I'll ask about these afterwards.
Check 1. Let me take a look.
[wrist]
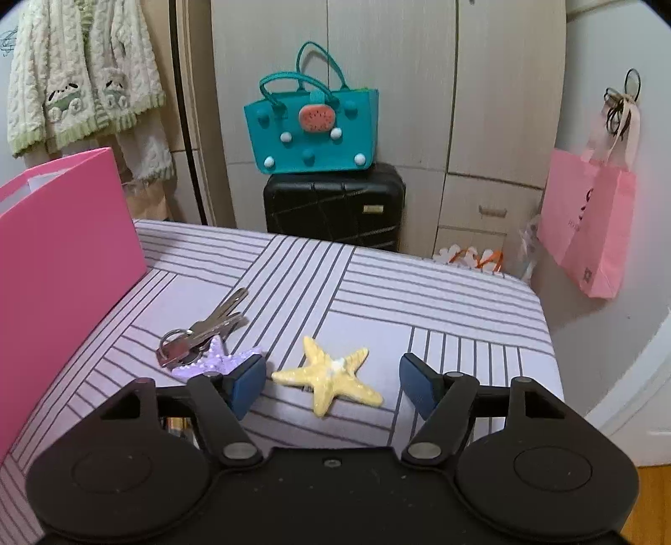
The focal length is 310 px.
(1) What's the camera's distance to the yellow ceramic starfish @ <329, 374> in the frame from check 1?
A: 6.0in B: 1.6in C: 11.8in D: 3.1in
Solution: A: 6.0in
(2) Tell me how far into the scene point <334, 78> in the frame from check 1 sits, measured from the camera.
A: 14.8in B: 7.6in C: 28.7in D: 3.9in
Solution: C: 28.7in
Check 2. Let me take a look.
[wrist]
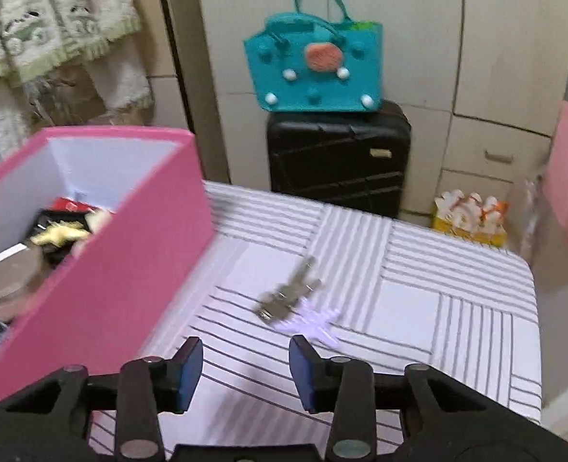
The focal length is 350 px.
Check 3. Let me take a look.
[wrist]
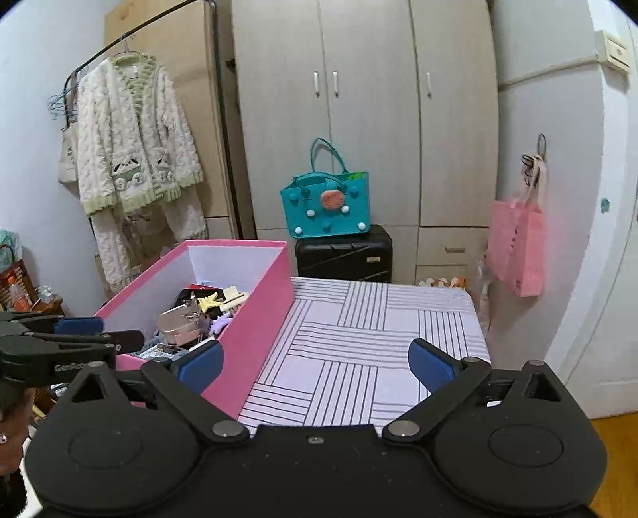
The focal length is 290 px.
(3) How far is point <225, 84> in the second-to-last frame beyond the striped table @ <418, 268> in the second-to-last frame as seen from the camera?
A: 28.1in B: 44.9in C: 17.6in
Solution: A: 28.1in
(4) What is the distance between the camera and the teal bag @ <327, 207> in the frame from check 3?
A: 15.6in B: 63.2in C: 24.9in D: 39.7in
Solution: D: 39.7in
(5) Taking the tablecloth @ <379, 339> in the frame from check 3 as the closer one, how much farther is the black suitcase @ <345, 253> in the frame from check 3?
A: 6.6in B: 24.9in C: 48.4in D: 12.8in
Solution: B: 24.9in
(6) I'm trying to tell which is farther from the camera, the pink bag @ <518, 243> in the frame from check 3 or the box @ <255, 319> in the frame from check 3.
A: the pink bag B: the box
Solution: A: the pink bag
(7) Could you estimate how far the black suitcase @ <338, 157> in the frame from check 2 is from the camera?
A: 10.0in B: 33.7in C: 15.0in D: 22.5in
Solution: B: 33.7in
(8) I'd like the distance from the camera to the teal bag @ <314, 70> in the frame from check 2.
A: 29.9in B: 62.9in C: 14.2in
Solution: A: 29.9in
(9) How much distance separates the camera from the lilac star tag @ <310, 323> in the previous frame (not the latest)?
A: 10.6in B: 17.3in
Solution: A: 10.6in
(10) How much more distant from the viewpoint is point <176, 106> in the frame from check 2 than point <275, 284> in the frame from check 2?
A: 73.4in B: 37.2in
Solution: B: 37.2in
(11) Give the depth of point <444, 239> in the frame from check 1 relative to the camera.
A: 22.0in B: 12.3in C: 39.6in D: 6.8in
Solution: C: 39.6in
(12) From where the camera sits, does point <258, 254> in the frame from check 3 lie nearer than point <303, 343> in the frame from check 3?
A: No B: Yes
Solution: A: No
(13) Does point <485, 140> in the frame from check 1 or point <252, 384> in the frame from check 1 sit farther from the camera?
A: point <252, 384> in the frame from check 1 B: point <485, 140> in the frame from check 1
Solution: B: point <485, 140> in the frame from check 1
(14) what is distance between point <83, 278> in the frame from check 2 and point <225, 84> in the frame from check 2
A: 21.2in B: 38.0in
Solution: B: 38.0in
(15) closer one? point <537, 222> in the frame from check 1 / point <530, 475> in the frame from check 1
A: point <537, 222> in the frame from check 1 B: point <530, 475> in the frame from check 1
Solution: B: point <530, 475> in the frame from check 1
